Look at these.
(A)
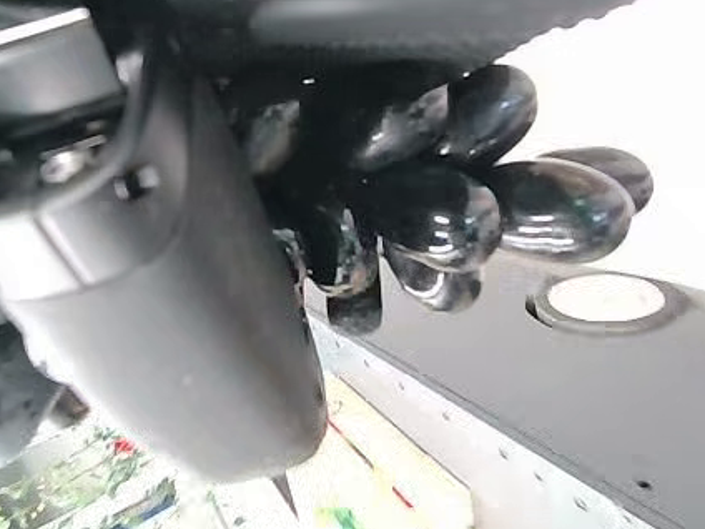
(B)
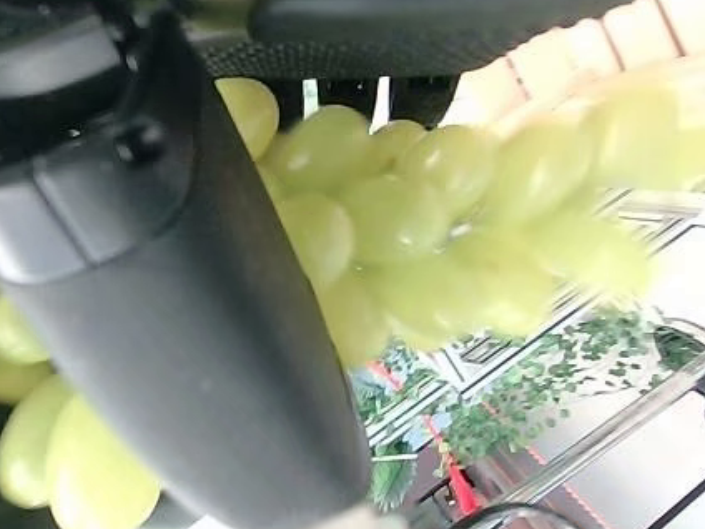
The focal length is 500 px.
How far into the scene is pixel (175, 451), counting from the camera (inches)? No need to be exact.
About 3 in

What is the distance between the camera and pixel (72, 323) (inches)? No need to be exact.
About 2 in

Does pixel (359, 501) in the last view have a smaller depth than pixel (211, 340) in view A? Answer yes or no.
No

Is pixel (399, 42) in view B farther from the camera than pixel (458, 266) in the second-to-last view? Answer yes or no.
No

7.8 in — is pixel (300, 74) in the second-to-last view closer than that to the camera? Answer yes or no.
Yes

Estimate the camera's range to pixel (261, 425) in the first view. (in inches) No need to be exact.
About 3 in

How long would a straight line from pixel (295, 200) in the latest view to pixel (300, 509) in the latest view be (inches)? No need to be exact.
About 2 in

